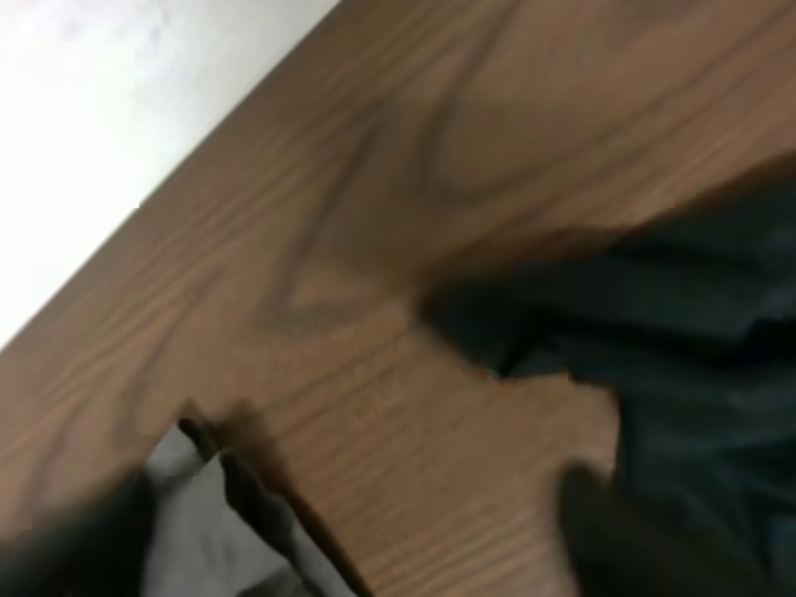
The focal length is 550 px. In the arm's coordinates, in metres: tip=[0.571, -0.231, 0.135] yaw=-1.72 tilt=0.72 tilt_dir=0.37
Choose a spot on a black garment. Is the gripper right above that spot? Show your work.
Black garment: pixel (719, 319)
Spot straight below the gripper: (490, 429)
Offset right in the image ≈ 0.081 m
Offset up in the image ≈ 0.040 m
Image right, in the arm's axes = (cos(yaw), sin(yaw)) = (cos(-1.72), sin(-1.72)) = (-0.149, -0.989)
Image up, in the arm's axes = (-sin(yaw), cos(yaw)) = (0.989, -0.149)
Move = offset right * image right + offset up * image up = 0.081 * (-0.149, -0.989) + 0.040 * (0.989, -0.149) = (0.027, -0.086) m
Goal = tip + move = (0.571, -0.231) + (0.027, -0.086) = (0.598, -0.317) m
Distance to move = sqrt(0.027^2 + (-0.086)^2) = 0.090 m
Lined up (within 0.02 m)? 0.090 >= 0.02, so no
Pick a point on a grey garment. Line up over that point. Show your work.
Grey garment: pixel (232, 549)
Spot straight below the gripper: (490, 429)
Offset right in the image ≈ -0.094 m
Offset up in the image ≈ -0.047 m
Image right, in the arm's axes = (cos(yaw), sin(yaw)) = (cos(-1.72), sin(-1.72)) = (-0.149, -0.989)
Image up, in the arm's axes = (-sin(yaw), cos(yaw)) = (0.989, -0.149)
Move = offset right * image right + offset up * image up = -0.094 * (-0.149, -0.989) + (-0.047) * (0.989, -0.149) = (-0.032, 0.100) m
Goal = tip + move = (0.571, -0.231) + (-0.032, 0.100) = (0.539, -0.131) m
Distance to move = sqrt((-0.032)^2 + 0.100^2) = 0.105 m
Lined up to begin with (within 0.02 m)? 0.105 >= 0.02, so no
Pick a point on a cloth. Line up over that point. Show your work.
Cloth: pixel (191, 535)
Spot straight below the gripper: (490, 429)
Offset right in the image ≈ -0.111 m
Offset up in the image ≈ -0.044 m
Image right, in the arm's axes = (cos(yaw), sin(yaw)) = (cos(-1.72), sin(-1.72)) = (-0.149, -0.989)
Image up, in the arm's axes = (-sin(yaw), cos(yaw)) = (0.989, -0.149)
Move = offset right * image right + offset up * image up = -0.111 * (-0.149, -0.989) + (-0.044) * (0.989, -0.149) = (-0.027, 0.116) m
Goal = tip + move = (0.571, -0.231) + (-0.027, 0.116) = (0.544, -0.115) m
Distance to move = sqrt((-0.027)^2 + 0.116^2) = 0.119 m
Lined up to begin with (within 0.02 m)? 0.119 >= 0.02, so no
